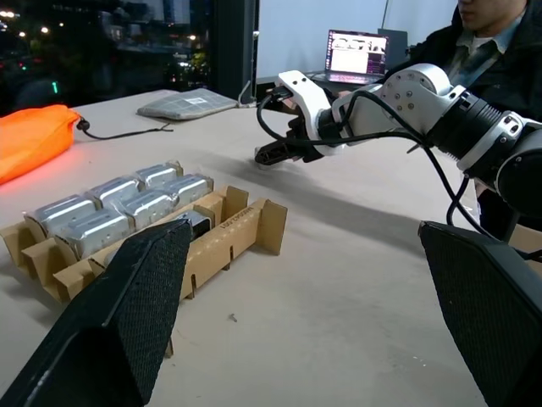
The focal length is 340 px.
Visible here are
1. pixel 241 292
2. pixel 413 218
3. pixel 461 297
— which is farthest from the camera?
pixel 413 218

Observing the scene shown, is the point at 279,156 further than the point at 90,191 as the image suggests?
Yes

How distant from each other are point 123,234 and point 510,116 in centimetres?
33.9

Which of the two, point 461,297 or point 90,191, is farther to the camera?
point 90,191

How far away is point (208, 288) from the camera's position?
0.871ft

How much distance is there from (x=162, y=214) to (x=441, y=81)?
27.4 cm

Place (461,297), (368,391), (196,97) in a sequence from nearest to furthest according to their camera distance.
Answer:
1. (461,297)
2. (368,391)
3. (196,97)

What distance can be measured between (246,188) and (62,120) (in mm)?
277

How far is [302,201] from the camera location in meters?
0.402

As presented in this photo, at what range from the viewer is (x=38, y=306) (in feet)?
0.772

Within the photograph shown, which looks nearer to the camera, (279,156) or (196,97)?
(279,156)

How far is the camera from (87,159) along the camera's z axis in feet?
1.511

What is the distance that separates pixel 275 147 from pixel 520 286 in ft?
1.238

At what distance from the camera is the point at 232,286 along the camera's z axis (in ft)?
0.883

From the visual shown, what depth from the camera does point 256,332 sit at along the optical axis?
0.230 m

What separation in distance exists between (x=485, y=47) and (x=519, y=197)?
1.082 meters

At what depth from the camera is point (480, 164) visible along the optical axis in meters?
0.296

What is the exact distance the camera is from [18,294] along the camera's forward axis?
0.796 ft

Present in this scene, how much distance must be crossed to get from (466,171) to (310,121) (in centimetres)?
16.4

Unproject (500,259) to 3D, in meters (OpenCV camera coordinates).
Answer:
(0.049, 0.012, 0.071)

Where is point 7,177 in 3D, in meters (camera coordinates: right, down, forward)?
(-0.303, -0.031, 0.377)

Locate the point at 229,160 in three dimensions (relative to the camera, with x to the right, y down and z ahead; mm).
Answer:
(-61, -64, 489)

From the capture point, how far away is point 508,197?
0.918ft
